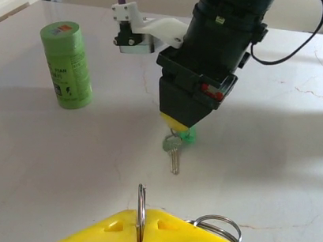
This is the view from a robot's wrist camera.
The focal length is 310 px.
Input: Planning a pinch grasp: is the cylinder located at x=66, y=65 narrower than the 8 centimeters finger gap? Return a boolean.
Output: true
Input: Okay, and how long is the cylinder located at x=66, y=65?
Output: 11.4 centimeters
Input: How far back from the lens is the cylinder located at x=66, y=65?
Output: 38.3 centimeters
